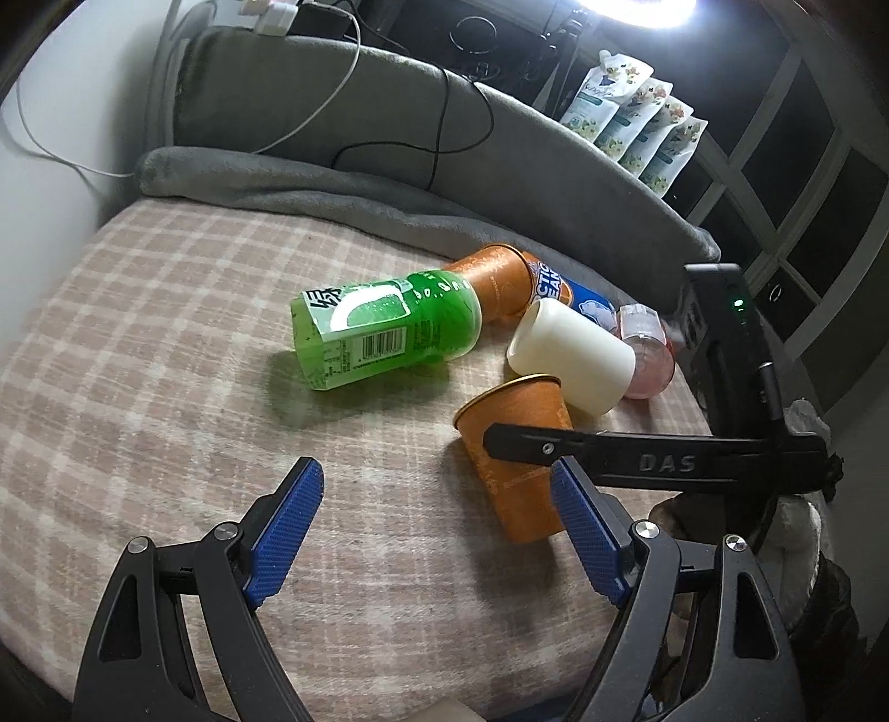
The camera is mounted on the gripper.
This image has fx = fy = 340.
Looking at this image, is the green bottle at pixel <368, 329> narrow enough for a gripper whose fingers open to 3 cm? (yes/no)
No.

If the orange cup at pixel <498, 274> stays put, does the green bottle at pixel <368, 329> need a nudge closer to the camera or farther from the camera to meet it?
Farther.

